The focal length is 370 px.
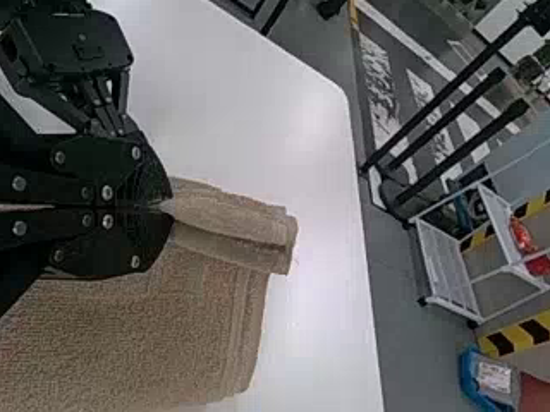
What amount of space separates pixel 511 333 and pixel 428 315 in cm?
41.7

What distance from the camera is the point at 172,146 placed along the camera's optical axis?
1.446 feet

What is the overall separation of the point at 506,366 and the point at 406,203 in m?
1.039

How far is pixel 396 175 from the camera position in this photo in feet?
8.235

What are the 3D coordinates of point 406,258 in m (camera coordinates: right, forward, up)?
(0.738, 2.050, -0.294)

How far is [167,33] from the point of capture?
0.556m

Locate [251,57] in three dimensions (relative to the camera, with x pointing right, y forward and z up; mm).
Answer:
(-40, 655, 261)

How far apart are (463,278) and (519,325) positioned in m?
0.386

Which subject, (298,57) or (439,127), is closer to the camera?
(439,127)

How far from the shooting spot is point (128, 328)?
0.279 meters

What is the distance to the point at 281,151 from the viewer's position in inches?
21.61

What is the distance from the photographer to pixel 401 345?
1.640 m

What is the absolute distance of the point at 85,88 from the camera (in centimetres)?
31.2

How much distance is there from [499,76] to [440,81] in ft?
10.486

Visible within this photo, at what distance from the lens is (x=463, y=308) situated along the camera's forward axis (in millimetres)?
1921

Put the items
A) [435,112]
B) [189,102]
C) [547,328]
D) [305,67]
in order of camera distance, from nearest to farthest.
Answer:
[189,102] → [305,67] → [547,328] → [435,112]

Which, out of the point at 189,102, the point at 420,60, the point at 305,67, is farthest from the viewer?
the point at 420,60

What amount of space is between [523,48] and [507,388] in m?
9.623

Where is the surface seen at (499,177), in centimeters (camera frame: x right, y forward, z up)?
(140.5, 224.4, 17.8)

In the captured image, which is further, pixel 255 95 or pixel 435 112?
pixel 435 112

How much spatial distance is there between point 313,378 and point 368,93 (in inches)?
121.41

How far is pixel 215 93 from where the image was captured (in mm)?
540

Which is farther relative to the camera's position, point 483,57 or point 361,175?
point 361,175
